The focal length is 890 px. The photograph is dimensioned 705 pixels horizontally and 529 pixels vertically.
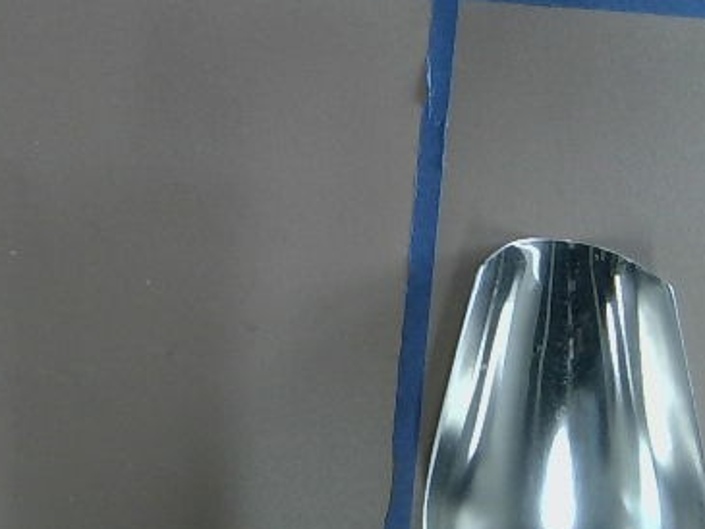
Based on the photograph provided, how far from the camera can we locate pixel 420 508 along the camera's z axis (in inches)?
14.00

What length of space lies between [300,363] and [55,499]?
0.110 m

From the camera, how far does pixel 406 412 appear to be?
1.158ft

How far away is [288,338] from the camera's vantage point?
34.9cm

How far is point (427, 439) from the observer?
1.162 feet

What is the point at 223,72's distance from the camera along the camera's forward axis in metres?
0.341

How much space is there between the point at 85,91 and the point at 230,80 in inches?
2.24

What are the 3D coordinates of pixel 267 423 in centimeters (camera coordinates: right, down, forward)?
(-3.3, 6.2, 35.1)

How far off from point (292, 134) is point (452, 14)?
77mm

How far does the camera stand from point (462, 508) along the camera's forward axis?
1.097ft

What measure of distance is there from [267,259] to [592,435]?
13.6 centimetres

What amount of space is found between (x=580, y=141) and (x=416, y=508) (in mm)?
156

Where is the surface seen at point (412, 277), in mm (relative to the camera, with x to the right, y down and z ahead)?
(23, 5, 350)

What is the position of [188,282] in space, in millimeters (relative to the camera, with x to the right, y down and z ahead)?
(-64, 7, 346)

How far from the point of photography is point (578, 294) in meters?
0.340

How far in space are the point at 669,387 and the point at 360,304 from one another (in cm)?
11.6

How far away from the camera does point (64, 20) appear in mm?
336

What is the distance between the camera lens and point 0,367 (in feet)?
1.129
